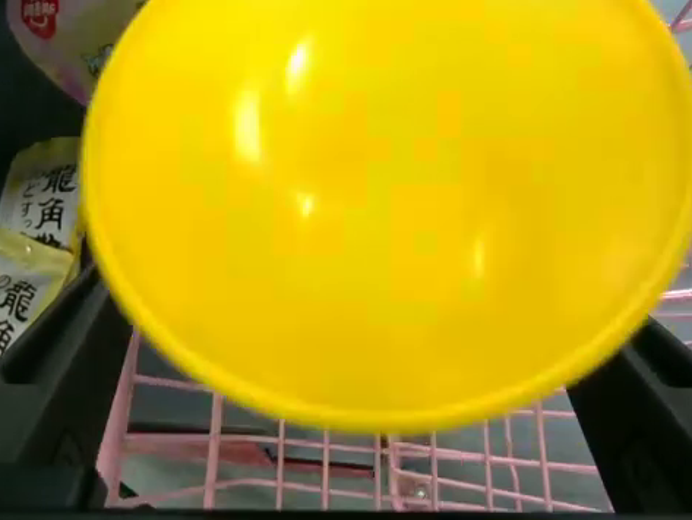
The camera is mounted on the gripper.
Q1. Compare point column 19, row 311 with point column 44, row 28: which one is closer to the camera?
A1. Point column 44, row 28

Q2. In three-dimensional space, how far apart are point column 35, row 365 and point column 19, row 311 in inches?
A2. 16.7 inches

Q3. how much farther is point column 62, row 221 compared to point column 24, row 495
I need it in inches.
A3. 15.3 inches

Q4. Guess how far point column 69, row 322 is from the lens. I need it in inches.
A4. 3.3 inches

